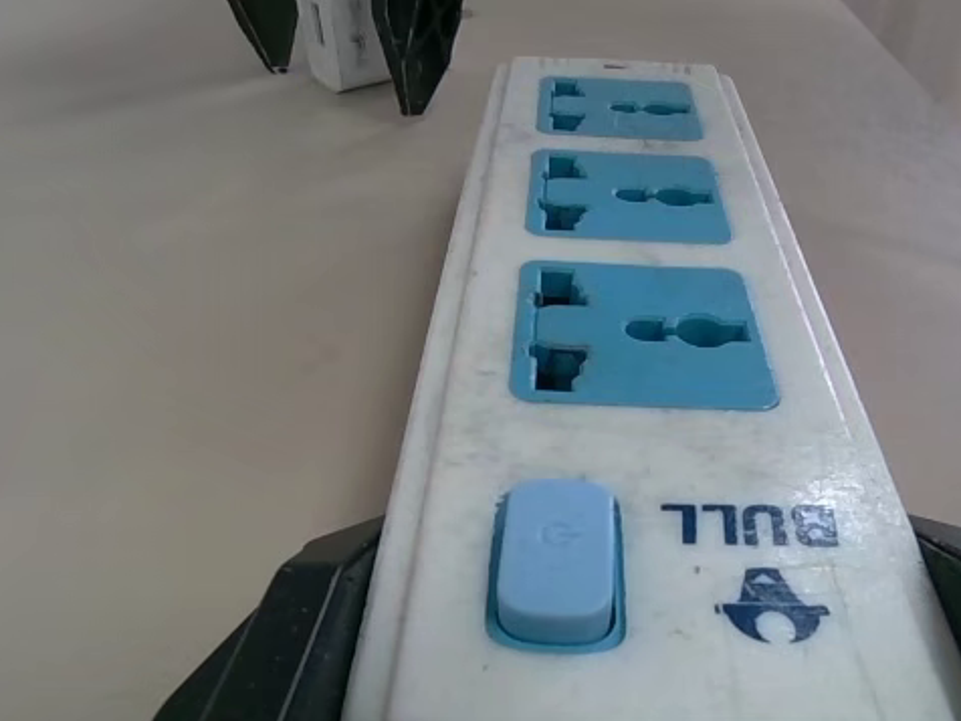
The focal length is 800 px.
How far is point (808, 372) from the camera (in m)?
0.102
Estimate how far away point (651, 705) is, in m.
0.068
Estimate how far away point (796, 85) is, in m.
0.261
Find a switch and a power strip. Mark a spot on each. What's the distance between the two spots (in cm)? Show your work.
Switch: pixel (560, 550), depth ≈ 7.4 cm
Power strip: pixel (659, 659), depth ≈ 7.1 cm
Difference in the image plane ≈ 1.3 cm
Depth difference = 7.4 - 7.1 = 0.3 cm
Total distance = √(difference in the image plane² + depth difference²) = √(1.3² + 0.3²) = 1.3 cm
